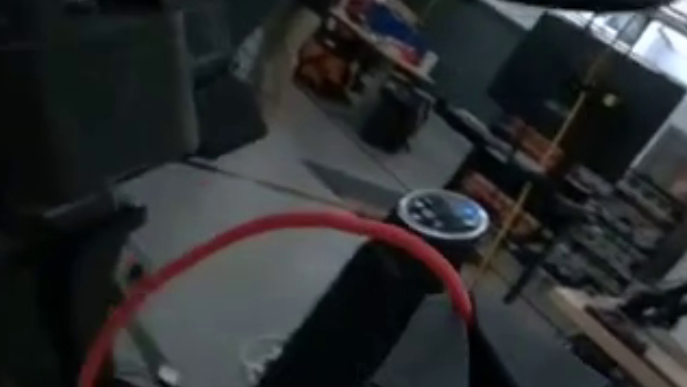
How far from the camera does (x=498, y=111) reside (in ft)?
9.27

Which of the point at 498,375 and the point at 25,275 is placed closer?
the point at 498,375

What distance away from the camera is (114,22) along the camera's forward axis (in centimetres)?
15.0

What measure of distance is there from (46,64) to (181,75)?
0.097 ft

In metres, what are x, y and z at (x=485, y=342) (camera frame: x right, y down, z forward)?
(0.017, 0.018, 0.084)

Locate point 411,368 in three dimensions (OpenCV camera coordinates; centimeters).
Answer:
(0.8, 1.9, 7.7)

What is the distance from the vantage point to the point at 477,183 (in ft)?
9.78

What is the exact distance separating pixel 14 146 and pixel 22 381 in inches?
2.89

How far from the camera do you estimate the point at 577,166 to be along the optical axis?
2.51m

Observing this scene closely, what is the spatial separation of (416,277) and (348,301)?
0.347 ft

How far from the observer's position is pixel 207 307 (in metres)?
2.54

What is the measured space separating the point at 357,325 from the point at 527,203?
1.80m

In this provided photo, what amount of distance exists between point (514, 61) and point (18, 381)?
277.3 centimetres

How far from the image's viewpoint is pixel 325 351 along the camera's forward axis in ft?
3.35

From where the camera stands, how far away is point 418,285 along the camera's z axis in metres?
0.98

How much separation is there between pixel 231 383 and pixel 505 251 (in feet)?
4.20

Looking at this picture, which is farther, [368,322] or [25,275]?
[368,322]

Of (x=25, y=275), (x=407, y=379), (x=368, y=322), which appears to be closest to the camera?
(x=407, y=379)

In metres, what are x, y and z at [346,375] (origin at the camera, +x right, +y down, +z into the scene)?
(0.007, 0.260, 1.011)

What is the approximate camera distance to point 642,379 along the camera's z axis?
209.2cm

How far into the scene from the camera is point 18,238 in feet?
0.62

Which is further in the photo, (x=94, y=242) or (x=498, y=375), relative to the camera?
(x=94, y=242)

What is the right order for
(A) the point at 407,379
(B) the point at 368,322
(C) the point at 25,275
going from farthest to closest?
(B) the point at 368,322
(C) the point at 25,275
(A) the point at 407,379
